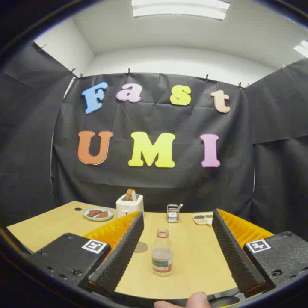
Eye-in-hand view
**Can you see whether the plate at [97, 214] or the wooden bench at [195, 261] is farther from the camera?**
The plate.

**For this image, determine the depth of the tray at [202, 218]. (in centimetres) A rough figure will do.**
70 cm.

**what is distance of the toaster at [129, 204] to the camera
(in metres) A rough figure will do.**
0.63 m.

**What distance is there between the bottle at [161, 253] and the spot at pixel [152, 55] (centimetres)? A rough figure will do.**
207 cm.

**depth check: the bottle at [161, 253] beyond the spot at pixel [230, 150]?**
No.

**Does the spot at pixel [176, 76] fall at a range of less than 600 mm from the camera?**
No.

